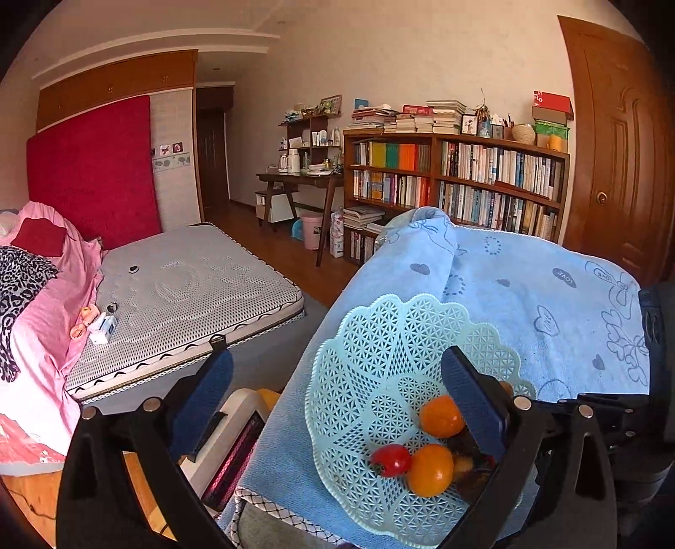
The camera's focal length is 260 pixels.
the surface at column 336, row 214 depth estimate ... 216 centimetres
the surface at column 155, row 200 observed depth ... 240 centimetres
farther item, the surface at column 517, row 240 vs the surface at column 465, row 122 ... the surface at column 465, row 122
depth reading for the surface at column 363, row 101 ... 175 centimetres
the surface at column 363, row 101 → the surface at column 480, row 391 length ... 223 centimetres
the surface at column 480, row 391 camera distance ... 7 centimetres
